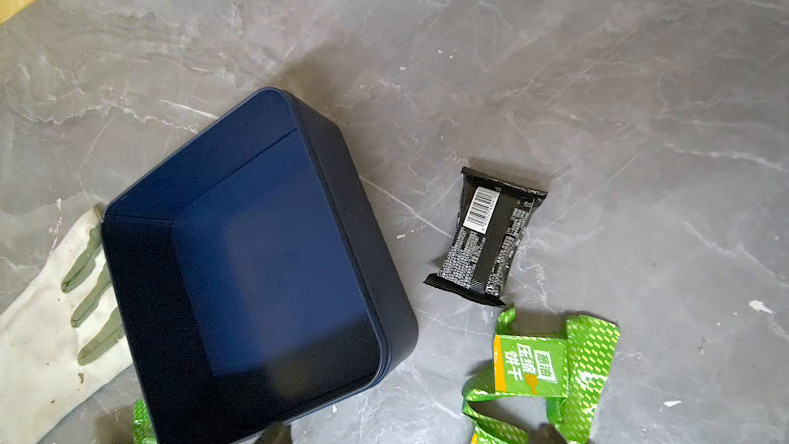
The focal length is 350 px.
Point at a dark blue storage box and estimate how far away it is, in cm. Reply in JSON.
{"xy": [245, 274], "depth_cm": 29.2}
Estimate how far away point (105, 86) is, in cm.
35.8
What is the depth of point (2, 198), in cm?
40.3
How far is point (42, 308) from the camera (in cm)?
36.0
